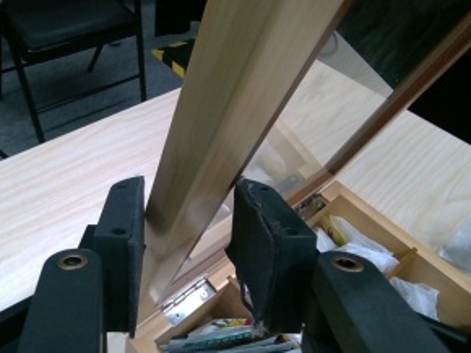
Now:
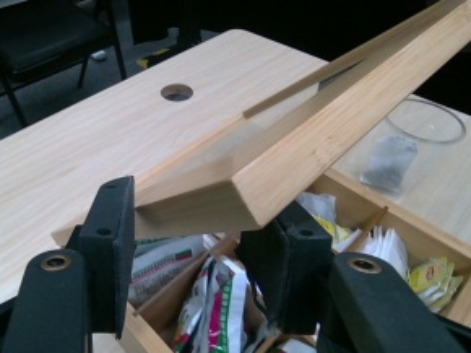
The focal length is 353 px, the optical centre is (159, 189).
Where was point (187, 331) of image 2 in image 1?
out of view
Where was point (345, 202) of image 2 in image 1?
[451, 301]
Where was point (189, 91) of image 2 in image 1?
hidden
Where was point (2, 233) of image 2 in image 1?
[28, 275]
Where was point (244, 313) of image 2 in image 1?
out of view
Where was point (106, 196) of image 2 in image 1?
on the gripper
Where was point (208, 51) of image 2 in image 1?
hidden
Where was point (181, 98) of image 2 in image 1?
hidden
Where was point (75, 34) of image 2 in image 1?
[98, 18]
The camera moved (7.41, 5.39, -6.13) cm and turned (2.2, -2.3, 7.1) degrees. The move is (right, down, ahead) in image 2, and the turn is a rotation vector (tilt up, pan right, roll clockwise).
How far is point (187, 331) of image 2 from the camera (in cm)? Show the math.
Match in image 1: out of view, so can't triangulate
Depth ≈ 22.2 cm
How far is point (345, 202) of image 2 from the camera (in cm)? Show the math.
Match in image 1: (451, 301)
Lens distortion: small
Corrected for the turn = (451, 301) rotated by (-2.2, 2.3, -7.1) degrees = (492, 281)
Shift in x = 492 - 345 = 147 px
Pixels from centre = 492 - 159 = 333 px
Depth = (focal length · move right - pixels from centre · move ahead) / shift = (353 · 7.41 - 333 · (-6.13)) / 147 = (2615.73 - (-2041.29)) / 147 = 4657.02 / 147 = 31.7 cm
